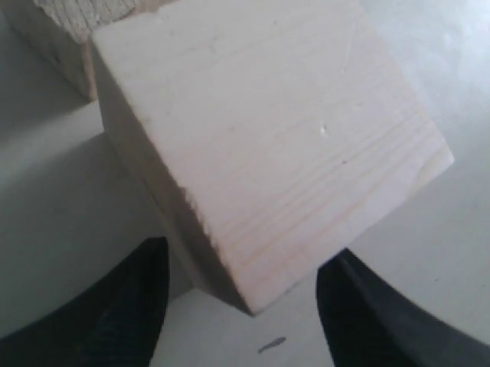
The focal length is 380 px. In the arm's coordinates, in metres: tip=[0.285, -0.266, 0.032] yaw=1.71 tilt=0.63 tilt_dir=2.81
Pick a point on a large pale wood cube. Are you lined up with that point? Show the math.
Large pale wood cube: pixel (271, 129)
Where the gripper would land if lowered straight down: (248, 266)
Error right in the image ≈ -0.005 m, after correcting for the viewing angle (in raw pixels, the point is right of the landing spot)
Error up in the image ≈ 0.035 m
Image right, in the arm's axes = (cos(yaw), sin(yaw)) = (cos(1.71), sin(1.71)) = (-0.139, 0.990)
Image up, in the arm's axes = (-sin(yaw), cos(yaw)) = (-0.990, -0.139)
Move = error right × image right + error up × image up = -0.005 × (-0.139, 0.990) + 0.035 × (-0.990, -0.139) = (-0.034, -0.010) m
New position = tip + move = (0.285, -0.266) + (-0.034, -0.010) = (0.251, -0.276) m
Length of the move = √((-0.034)² + (-0.010)²) = 0.035 m
Lined up (within 0.02 m)? 0.035 ≥ 0.02, so no
